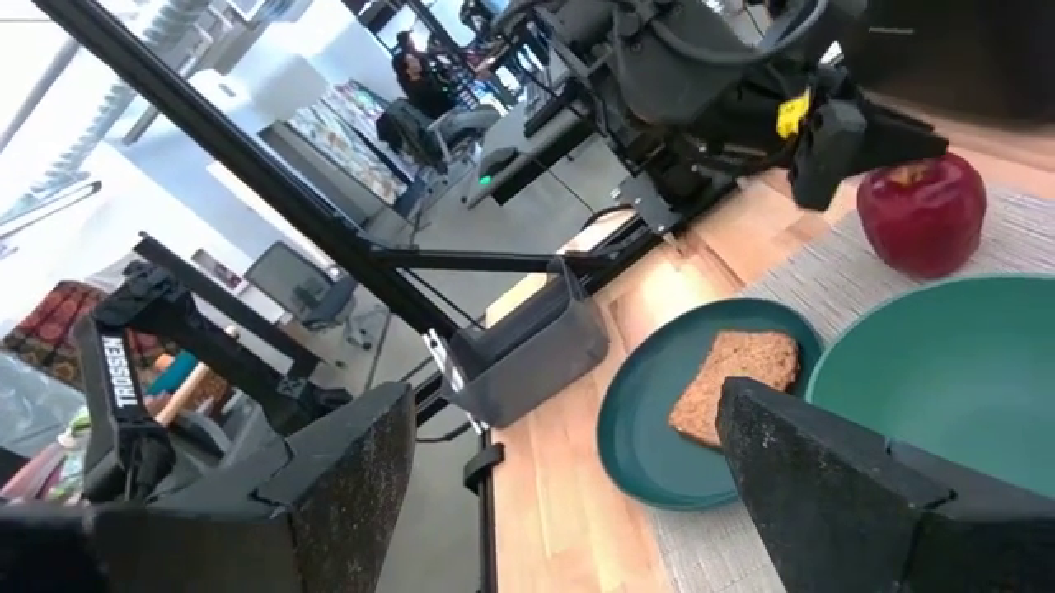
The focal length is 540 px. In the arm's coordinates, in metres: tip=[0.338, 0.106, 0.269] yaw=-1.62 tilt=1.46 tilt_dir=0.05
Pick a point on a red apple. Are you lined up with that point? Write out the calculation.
Red apple: pixel (920, 211)
Where the gripper would land, going straight down: below the image
Gap right in the image ~ 0.160 m
Gap up in the image ~ 0.249 m
Image right, in the arm's axes = (cos(yaw), sin(yaw)) = (cos(-1.62), sin(-1.62)) = (-0.049, -0.999)
Image up, in the arm's axes = (-sin(yaw), cos(yaw)) = (0.999, -0.049)
Move = gap right * image right + gap up * image up = 0.160 * (-0.049, -0.999) + 0.249 * (0.999, -0.049) = (0.241, -0.172) m
New position = tip + move = (0.338, 0.106) + (0.241, -0.172) = (0.579, -0.066) m
Distance to move = sqrt(0.241**2 + (-0.172)**2) = 0.296 m
Lined up (within 0.02 m)? 0.296 >= 0.02, so no
